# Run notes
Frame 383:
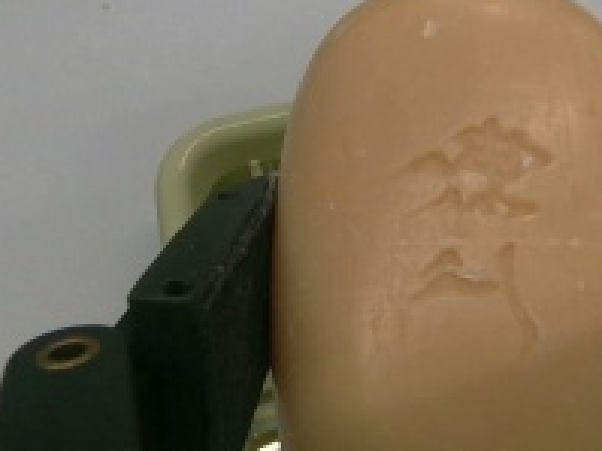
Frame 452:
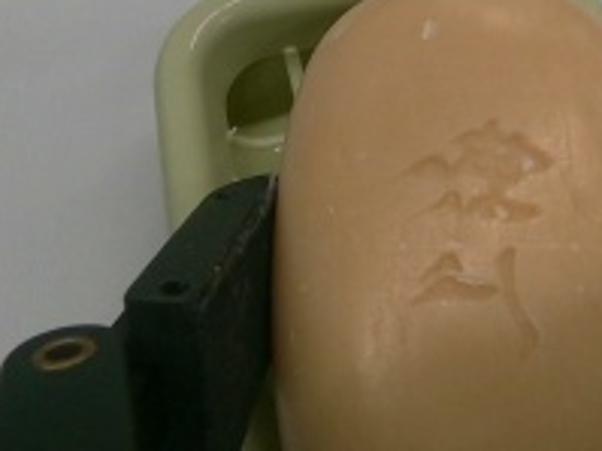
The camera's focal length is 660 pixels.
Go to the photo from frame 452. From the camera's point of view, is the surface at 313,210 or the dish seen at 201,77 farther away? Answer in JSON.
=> {"result": "dish seen at 201,77"}
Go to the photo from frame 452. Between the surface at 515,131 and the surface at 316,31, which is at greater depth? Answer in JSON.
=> {"result": "surface at 316,31"}
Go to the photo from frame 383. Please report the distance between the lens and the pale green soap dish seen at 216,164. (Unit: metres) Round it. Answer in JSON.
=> {"result_m": 0.18}
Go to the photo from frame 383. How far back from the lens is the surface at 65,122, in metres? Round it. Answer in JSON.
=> {"result_m": 0.22}
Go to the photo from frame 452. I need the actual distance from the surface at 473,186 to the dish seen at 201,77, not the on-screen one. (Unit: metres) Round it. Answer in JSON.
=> {"result_m": 0.06}
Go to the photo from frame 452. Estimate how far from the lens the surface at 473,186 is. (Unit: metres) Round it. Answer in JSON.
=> {"result_m": 0.08}
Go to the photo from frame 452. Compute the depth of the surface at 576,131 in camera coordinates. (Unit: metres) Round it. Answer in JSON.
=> {"result_m": 0.08}
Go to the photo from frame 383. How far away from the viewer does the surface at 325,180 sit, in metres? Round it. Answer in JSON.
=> {"result_m": 0.08}
